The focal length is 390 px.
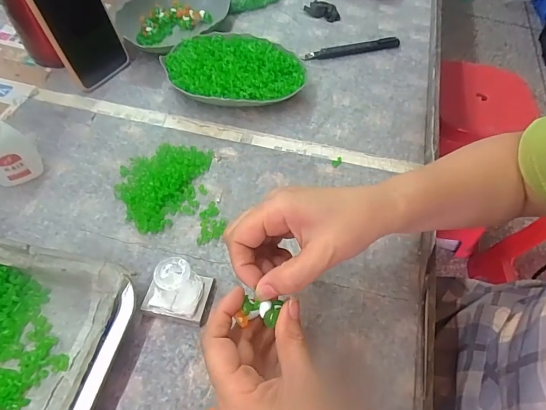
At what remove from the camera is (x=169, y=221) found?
37.7 cm

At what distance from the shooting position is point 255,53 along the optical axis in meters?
0.477

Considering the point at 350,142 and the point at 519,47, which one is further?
the point at 519,47

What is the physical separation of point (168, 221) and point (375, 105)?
0.929 ft

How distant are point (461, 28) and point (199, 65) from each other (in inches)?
70.58

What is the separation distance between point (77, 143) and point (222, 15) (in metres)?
0.287

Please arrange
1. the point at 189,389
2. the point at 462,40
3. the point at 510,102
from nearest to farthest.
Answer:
the point at 189,389 → the point at 510,102 → the point at 462,40

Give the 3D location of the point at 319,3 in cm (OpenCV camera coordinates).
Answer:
(7.1, -30.2, 58.6)

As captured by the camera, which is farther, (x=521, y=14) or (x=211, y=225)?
(x=521, y=14)

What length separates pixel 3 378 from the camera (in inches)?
11.30

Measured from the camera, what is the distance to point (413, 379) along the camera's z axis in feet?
1.002

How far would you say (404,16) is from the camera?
595 mm

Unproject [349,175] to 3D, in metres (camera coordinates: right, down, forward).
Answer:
(0.083, -0.032, 0.419)

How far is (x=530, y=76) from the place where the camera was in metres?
1.660

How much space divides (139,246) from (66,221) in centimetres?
7.5

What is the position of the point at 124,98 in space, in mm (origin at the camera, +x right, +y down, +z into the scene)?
(-176, -126, 468)

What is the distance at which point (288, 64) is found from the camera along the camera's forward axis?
475 mm

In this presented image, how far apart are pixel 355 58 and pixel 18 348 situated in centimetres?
48.9

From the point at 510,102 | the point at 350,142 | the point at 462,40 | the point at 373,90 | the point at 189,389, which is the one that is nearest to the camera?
the point at 189,389

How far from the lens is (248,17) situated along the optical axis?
0.574 m

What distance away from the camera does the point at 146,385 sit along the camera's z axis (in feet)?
0.972

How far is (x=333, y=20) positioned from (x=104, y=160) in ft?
1.251

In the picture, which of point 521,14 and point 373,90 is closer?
point 373,90
